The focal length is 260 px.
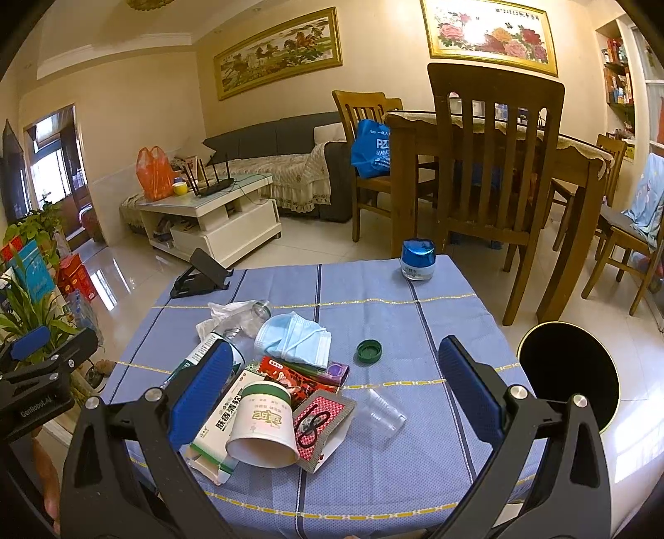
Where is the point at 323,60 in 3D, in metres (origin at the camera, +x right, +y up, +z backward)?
(-0.119, 2.089, -1.950)

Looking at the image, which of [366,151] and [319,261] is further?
[319,261]

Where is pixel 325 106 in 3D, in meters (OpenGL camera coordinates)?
(-0.099, 1.638, -2.231)

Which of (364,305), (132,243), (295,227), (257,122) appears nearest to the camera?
(364,305)

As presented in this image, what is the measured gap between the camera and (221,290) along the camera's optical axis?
1.574 feet

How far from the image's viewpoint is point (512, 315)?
0.835 metres

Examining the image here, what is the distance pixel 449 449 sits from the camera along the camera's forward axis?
19.3 centimetres

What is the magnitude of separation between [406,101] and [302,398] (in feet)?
7.841

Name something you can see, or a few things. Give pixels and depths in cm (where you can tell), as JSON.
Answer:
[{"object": "blue cloth", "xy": [394, 314], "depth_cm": 38.2}, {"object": "clear plastic cup", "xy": [382, 414]}, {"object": "green cap", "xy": [369, 350], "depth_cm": 31.8}, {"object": "blue-lidded jar", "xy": [417, 258], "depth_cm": 42.7}, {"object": "black round bin", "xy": [569, 373]}, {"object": "paper cup", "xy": [263, 422], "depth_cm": 16.8}]

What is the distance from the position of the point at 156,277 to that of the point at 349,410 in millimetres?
1805

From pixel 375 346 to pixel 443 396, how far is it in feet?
0.362

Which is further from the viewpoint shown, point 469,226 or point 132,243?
point 132,243

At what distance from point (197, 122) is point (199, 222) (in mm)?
2822

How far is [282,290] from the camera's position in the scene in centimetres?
46.3

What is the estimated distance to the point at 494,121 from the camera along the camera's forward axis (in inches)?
20.95

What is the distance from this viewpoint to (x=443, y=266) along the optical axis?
18.84 inches

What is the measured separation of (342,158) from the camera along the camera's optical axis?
158.2 centimetres

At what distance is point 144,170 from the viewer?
4.702 ft
